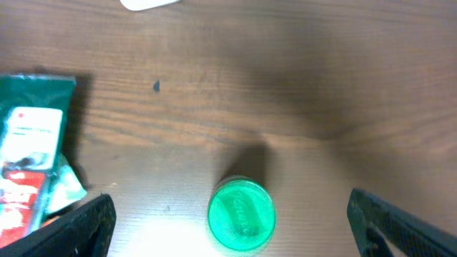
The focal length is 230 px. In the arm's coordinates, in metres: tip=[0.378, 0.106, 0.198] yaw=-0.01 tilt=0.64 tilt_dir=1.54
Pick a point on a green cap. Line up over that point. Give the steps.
Green cap: at (241, 214)
Going straight down, the gripper lands at: (225, 193)
Gap right in the image ≈ 0.015 m
Gap up in the image ≈ -0.018 m
Image right, in the arm's axes = (cos(yaw), sin(yaw)) = (cos(-0.01), sin(-0.01)) = (1.000, -0.010)
Image up, in the arm's axes = (-sin(yaw), cos(yaw)) = (0.010, 1.000)
Move = gap right × image right + gap up × image up = 0.015 × (1.000, -0.010) + (-0.018) × (0.010, 1.000) = (0.015, -0.018) m
New position = tip + move = (0.378, 0.106) + (0.015, -0.018) = (0.393, 0.088) m
Distance to move = √(0.015² + (-0.018)²) = 0.023 m
Lined up to begin with (within 0.02 m)? 0.023 ≥ 0.02, so no
